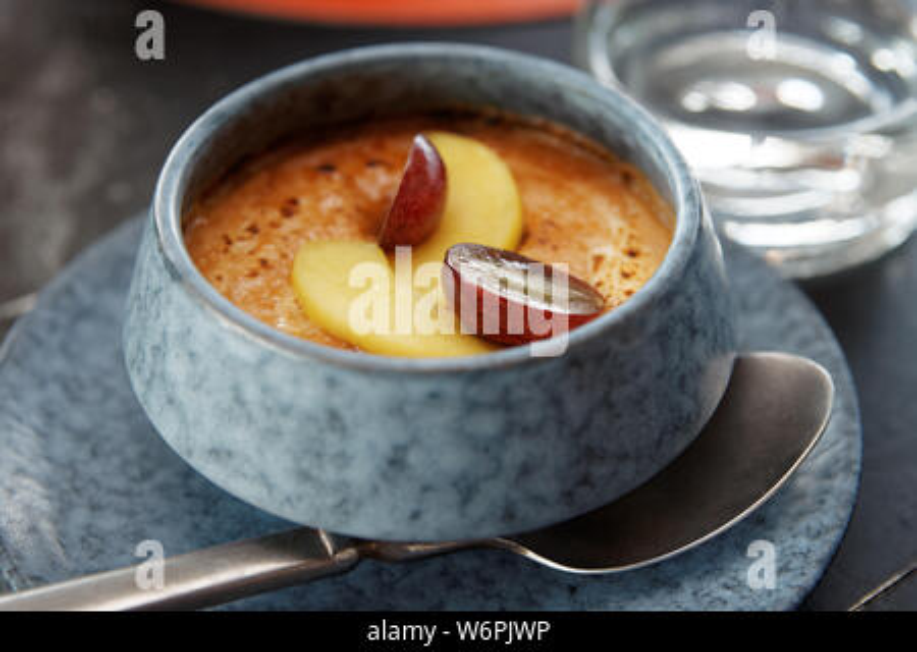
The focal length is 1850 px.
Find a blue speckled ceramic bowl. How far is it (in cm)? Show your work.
Pixel: (424, 406)
Opposite edges: (131, 314), (730, 351)
Size in pixels = sqrt((730 - 131)**2 + (351 - 314)**2) = 600 px
True size ~ 9.1 cm
Distance from the camera = focal length * true size / size in pixels = 1850 * 9.1 / 600 = 28.1 cm
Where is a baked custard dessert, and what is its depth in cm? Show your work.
Pixel: (428, 235)
Opposite edges: (188, 243), (673, 223)
Size in pixels = sqrt((673 - 188)**2 + (243 - 223)**2) = 485 px
True size ~ 8.4 cm
Distance from the camera = focal length * true size / size in pixels = 1850 * 8.4 / 485 = 32.0 cm
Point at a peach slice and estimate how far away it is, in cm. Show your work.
Pixel: (375, 302)
Opposite edges: (294, 261), (488, 351)
Size in pixels = sqrt((488 - 294)**2 + (351 - 261)**2) = 214 px
True size ~ 3.4 cm
Distance from the camera = focal length * true size / size in pixels = 1850 * 3.4 / 214 = 29.4 cm
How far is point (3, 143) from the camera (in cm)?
42.3
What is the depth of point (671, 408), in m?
0.291
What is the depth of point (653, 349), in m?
0.284
